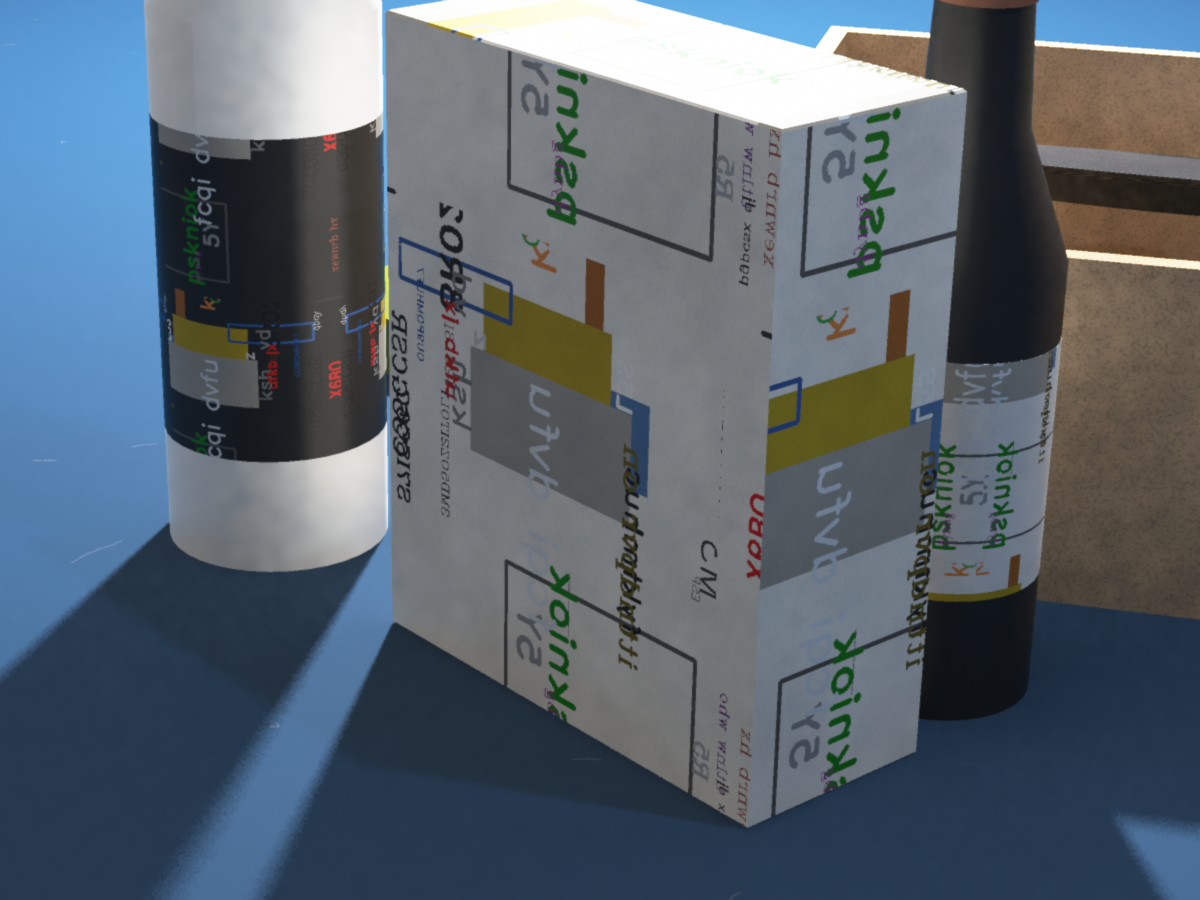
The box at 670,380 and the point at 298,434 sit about 19 centimeters from each other.
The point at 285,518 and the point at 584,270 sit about 19 centimeters from each other.
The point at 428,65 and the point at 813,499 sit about 17 centimeters from each other.
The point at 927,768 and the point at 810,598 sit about 8 centimeters from each other.
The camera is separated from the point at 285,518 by 84 centimeters.
